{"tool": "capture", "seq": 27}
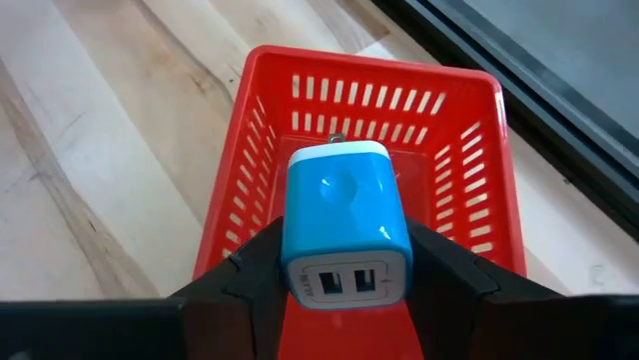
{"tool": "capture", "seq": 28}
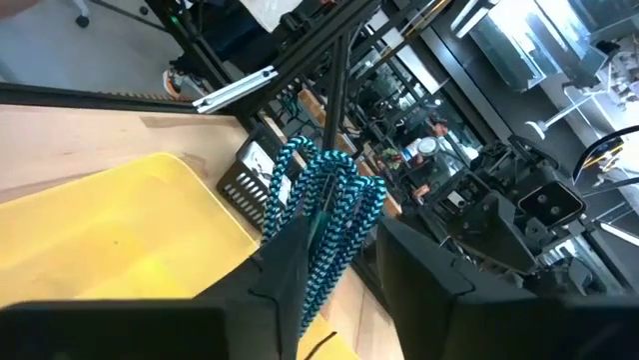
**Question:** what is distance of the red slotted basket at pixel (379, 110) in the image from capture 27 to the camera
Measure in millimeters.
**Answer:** 166

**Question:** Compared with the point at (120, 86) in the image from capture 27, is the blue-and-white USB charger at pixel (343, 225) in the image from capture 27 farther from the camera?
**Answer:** no

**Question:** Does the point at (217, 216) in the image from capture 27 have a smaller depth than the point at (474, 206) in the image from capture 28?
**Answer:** yes

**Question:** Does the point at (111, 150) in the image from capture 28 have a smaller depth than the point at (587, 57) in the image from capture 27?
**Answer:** no

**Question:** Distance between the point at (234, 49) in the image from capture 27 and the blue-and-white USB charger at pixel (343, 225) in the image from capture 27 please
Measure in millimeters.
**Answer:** 182

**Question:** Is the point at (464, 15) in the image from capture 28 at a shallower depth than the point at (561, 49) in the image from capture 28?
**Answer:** no

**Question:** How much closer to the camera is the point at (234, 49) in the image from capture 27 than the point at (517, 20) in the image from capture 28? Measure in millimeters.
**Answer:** 2848

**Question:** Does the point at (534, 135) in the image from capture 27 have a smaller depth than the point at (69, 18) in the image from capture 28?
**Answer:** yes

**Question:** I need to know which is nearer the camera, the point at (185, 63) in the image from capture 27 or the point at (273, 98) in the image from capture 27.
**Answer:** point at (273, 98) in the image from capture 27

